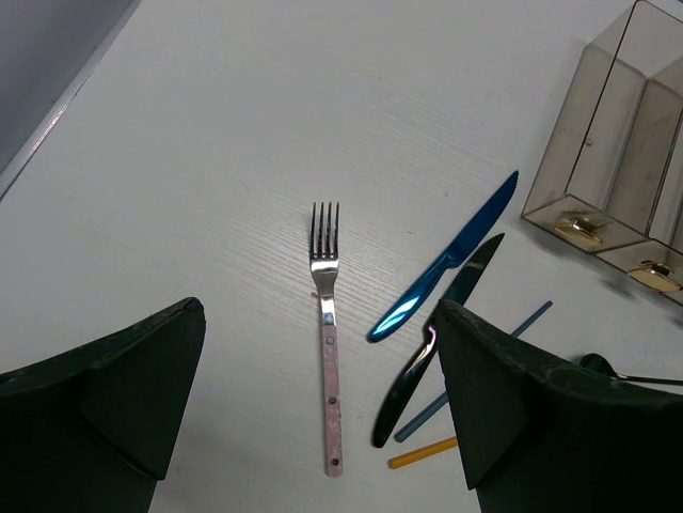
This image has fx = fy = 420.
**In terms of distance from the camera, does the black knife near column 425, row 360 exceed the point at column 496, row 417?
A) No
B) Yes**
B) Yes

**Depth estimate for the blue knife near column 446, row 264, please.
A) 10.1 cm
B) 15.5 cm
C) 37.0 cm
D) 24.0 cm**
C) 37.0 cm

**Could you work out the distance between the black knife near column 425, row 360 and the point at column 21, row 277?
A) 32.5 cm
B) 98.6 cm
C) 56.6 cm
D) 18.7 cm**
A) 32.5 cm

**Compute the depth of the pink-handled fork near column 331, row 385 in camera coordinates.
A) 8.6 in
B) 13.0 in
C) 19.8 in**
B) 13.0 in

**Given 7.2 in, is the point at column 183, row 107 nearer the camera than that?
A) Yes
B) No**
B) No

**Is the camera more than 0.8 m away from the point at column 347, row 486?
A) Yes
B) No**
B) No

